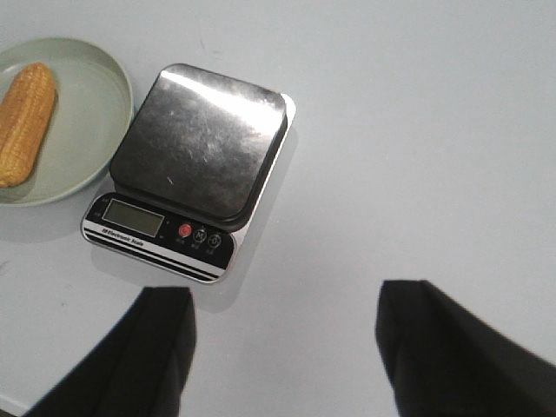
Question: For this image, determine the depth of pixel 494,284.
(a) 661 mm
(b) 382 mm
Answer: b

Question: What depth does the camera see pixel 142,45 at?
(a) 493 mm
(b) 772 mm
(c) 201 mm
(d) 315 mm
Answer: a

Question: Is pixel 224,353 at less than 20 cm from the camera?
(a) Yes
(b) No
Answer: b

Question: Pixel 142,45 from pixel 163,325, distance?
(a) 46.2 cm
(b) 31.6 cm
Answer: a

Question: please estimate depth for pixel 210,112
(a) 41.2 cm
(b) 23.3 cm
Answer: a

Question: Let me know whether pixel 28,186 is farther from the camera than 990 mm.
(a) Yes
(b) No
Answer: b

